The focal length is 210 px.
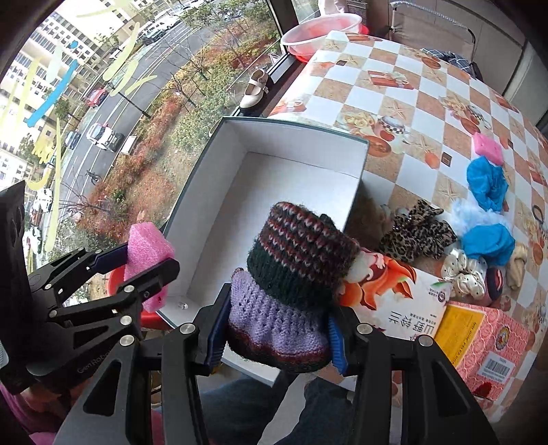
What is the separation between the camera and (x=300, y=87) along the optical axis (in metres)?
0.360

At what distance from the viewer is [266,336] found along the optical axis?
0.083m

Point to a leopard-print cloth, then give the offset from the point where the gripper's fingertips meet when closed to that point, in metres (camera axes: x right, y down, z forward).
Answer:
[416, 234], offset (0.188, -0.035, 0.110)

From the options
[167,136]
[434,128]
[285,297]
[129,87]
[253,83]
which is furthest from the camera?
[167,136]

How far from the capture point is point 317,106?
33.8 cm

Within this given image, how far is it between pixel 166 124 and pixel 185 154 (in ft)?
1.368

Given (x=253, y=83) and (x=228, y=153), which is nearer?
(x=228, y=153)

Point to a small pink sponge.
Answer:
(486, 147)

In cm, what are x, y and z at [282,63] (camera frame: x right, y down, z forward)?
(3.2, -94.2, 88.5)

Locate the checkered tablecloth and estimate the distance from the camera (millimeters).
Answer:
(394, 89), 302 millimeters

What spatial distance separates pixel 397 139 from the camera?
286 mm

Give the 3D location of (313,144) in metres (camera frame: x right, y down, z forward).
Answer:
(0.049, -0.117, 0.257)

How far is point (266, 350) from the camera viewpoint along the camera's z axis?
82 mm

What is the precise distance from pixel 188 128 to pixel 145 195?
58.5cm

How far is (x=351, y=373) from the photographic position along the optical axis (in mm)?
61

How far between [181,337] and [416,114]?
452 millimetres

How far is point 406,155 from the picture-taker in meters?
0.278

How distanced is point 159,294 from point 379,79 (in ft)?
1.692

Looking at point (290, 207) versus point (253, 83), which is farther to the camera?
point (253, 83)

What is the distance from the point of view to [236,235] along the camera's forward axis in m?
0.327
